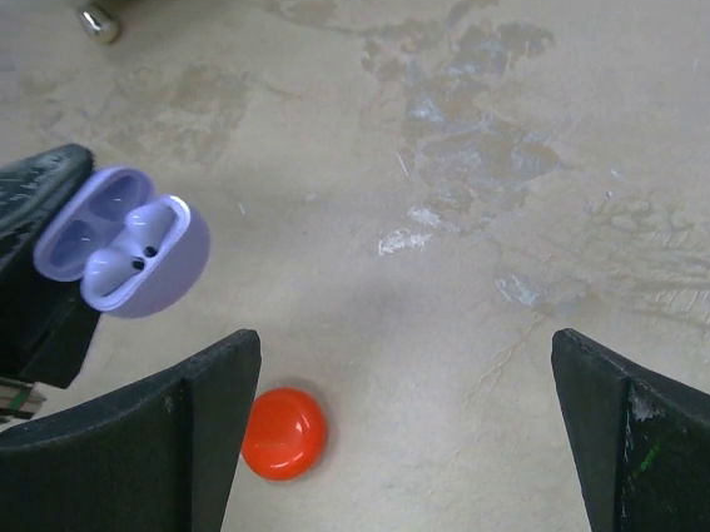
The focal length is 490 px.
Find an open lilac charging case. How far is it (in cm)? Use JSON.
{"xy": [123, 240], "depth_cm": 17.4}
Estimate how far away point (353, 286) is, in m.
0.295
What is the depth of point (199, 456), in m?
0.107
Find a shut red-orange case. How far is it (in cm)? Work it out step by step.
Location: (284, 433)
Edge pixels: (274, 480), (299, 389)
Size in the image = √((299 - 274)² + (480 - 389)²) = 94 px
True size ≈ 4.9 cm
Distance = focal length × true size / size in the image = 490 × 4.9 / 94 = 25.5 cm
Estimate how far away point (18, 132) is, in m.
0.422
